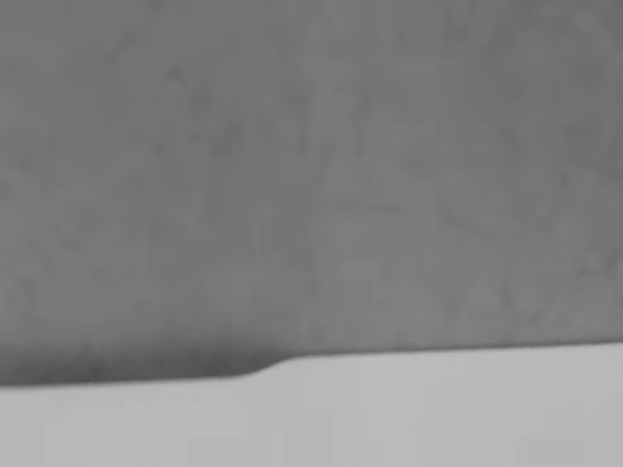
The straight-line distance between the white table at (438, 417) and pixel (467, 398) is 3.2cm.
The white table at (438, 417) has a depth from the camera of 42.8cm.
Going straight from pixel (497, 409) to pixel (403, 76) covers 24.7cm.
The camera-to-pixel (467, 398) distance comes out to 44.5cm.
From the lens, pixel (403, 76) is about 39.2cm away.
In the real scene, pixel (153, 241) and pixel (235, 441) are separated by 16.2cm, point to point.
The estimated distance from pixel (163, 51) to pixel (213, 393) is 26.7cm.
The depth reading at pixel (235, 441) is 42.5cm.
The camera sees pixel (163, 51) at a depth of 40.0cm.
